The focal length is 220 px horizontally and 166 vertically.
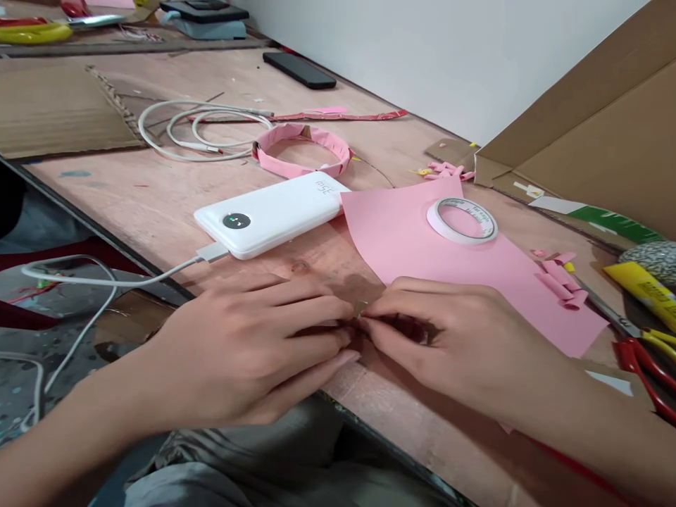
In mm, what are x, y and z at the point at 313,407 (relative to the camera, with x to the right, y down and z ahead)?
(-18, 146, 159)

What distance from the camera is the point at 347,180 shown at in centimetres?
29.0

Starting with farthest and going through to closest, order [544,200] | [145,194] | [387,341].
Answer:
[544,200] → [145,194] → [387,341]

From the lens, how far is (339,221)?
0.247m

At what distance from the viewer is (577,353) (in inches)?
9.06

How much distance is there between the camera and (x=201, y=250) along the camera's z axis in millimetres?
170

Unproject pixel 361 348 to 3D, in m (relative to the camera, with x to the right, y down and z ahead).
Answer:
(0.018, 0.097, 0.173)

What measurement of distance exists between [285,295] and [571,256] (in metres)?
0.391

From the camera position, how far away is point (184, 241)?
0.189 m

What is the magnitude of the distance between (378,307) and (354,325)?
0.038 meters

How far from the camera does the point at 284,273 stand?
196 millimetres

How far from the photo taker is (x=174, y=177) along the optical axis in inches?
8.86

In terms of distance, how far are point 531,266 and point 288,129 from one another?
1.290 feet

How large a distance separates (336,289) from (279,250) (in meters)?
0.072

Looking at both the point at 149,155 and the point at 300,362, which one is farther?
the point at 149,155

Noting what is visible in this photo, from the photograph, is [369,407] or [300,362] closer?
[300,362]

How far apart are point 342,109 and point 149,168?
1.137ft

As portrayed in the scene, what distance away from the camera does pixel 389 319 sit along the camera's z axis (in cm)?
18.3

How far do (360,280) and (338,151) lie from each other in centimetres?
24.2

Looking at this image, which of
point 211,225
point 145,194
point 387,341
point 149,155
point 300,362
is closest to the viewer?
point 300,362

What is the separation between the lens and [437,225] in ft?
0.905

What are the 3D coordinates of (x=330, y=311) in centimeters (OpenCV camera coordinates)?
(-0.5, 4.7, 13.4)

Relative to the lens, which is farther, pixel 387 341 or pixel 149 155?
pixel 149 155
